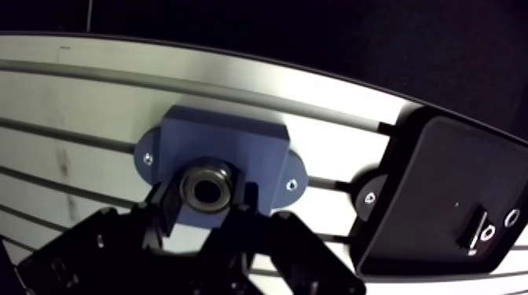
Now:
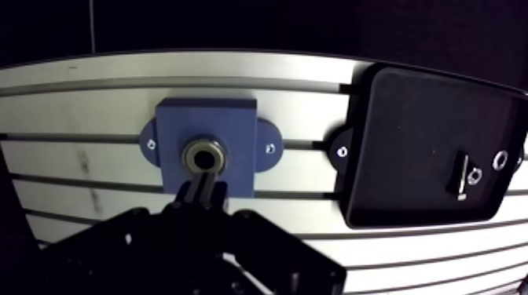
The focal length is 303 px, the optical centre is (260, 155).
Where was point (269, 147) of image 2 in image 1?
[291, 182]
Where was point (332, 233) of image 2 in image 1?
hidden
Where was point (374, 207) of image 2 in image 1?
[384, 255]
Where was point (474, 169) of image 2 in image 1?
[489, 226]
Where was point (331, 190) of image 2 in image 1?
[346, 234]
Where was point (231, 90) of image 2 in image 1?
[257, 109]
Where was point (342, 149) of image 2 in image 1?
[370, 195]
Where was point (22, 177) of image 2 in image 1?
out of view
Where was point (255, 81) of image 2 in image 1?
[285, 102]
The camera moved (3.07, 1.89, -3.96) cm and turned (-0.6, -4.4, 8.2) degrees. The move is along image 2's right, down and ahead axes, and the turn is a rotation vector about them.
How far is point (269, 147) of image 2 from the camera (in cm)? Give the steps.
Same point in image 1: (291, 182)
Lens distortion: small
With the camera's turn undone = (291, 182) rotated by (0.6, 4.4, -8.2) degrees = (318, 173)
Shift in x = 318 - 269 = 49 px
Pixels from centre = 318 - 260 = 58 px
Depth = (focal length · move right - pixels from centre · move ahead) / shift = (303 · 3.07 - 58 · (-3.96)) / 49 = (930.21 - (-229.68)) / 49 = 1159.89 / 49 = 23.7 cm
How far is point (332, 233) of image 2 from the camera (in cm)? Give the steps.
Same point in image 1: hidden, so can't triangulate
Estimated depth ≈ 30.1 cm
